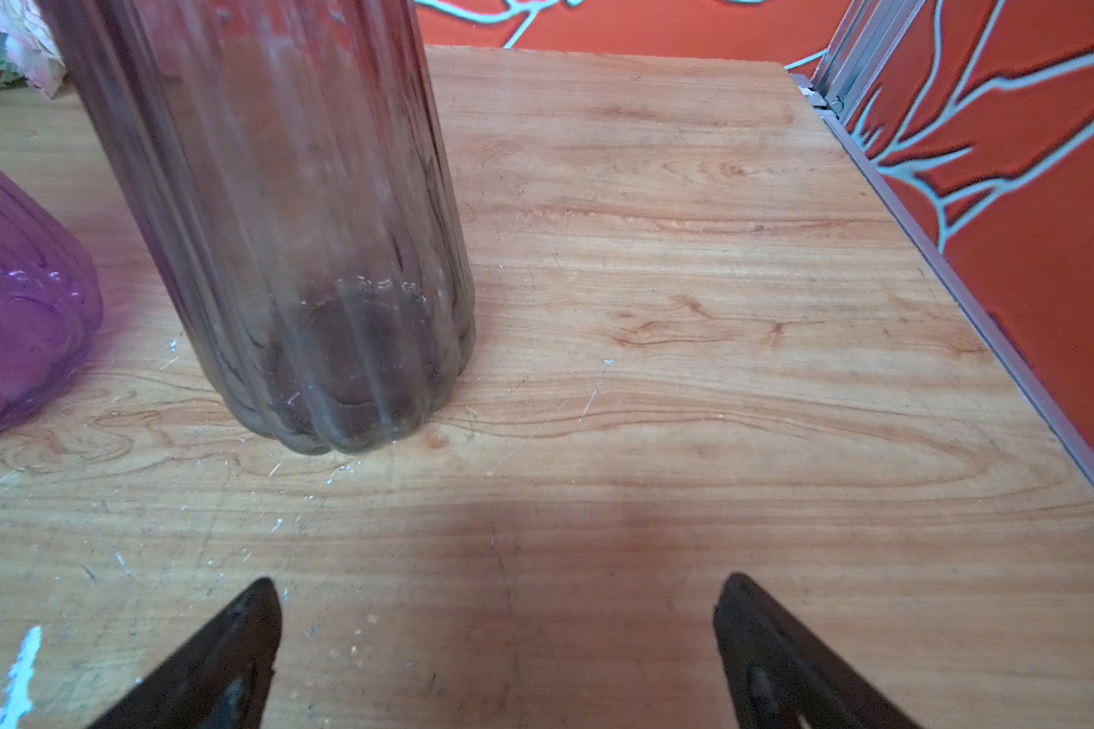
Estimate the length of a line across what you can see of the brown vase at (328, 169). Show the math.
Physical size ≈ 7.8 cm
Edges: (131, 211), (443, 145)
Size in pixels = √((443 − 131)² + (211 − 145)²) = 319 px
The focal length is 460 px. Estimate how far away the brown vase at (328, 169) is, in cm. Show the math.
Distance from the camera = focal length × physical size / size in pixels = 460 × 7.8 / 319 = 11.2 cm
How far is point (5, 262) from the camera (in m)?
0.164
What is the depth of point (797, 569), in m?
0.163
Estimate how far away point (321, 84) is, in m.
0.094
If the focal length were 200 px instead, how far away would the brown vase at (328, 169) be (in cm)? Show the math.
Distance from the camera = focal length × physical size / size in pixels = 200 × 7.8 / 319 = 4.9 cm
